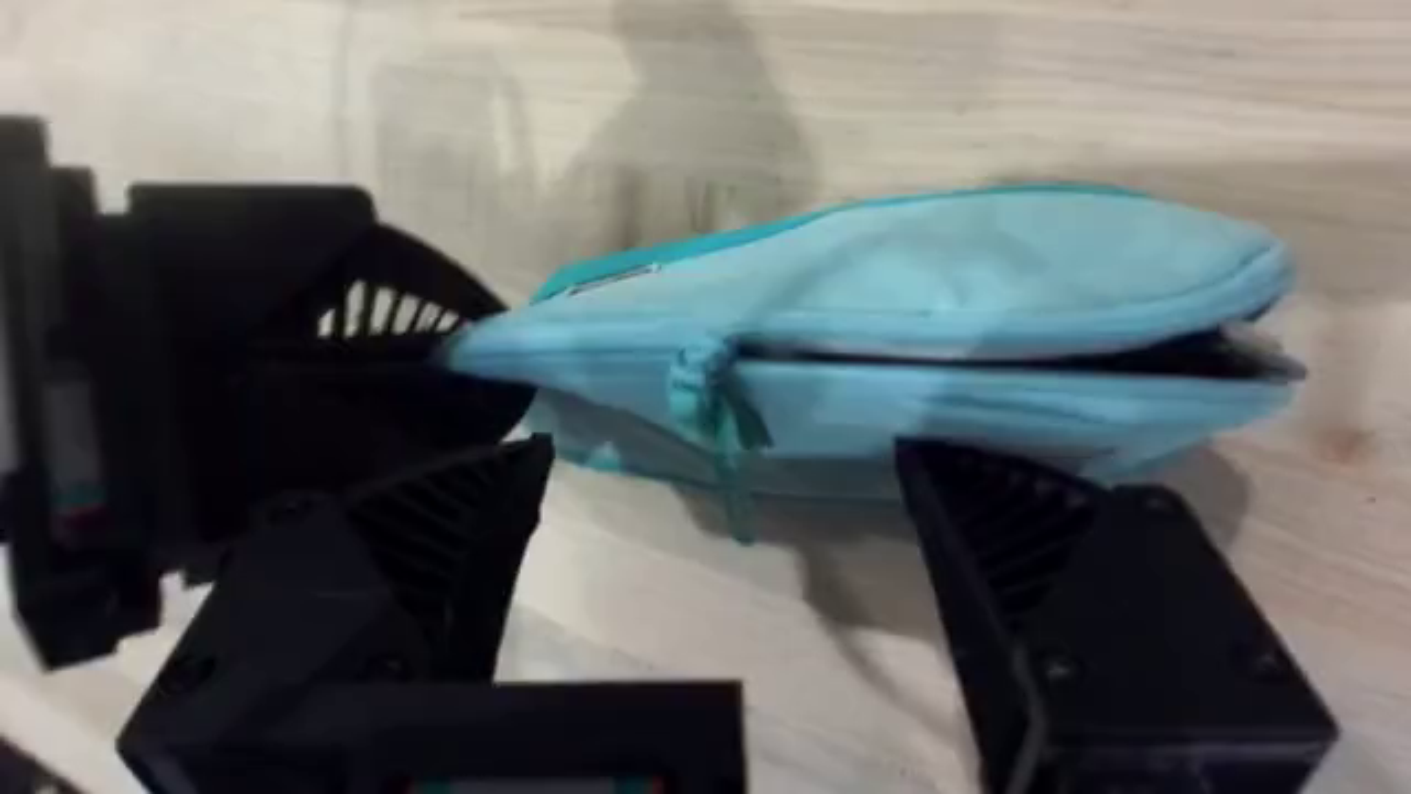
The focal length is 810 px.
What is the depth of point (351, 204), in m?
0.208
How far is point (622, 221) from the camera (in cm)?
30.0
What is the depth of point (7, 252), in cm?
15.2
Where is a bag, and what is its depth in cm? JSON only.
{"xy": [997, 318], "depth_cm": 17.2}
